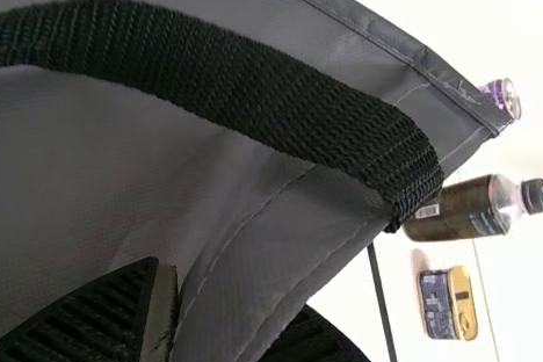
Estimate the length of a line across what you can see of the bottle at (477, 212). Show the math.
Actual span ≈ 6.9 cm
Opposite edges: (473, 180), (480, 236)
Span in the image = sqrt((480 - 473)^2 + (236 - 180)^2) = 56 px
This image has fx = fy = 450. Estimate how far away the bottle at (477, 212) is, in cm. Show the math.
Distance = focal length * actual span / span in the image = 450 * 6.9 / 56 = 55.4 cm
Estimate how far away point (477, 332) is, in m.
0.61
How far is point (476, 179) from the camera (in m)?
0.57
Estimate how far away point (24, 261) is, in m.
0.17
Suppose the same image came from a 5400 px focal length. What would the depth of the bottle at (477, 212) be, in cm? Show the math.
Distance = focal length * actual span / span in the image = 5400 * 6.9 / 56 = 665.4 cm
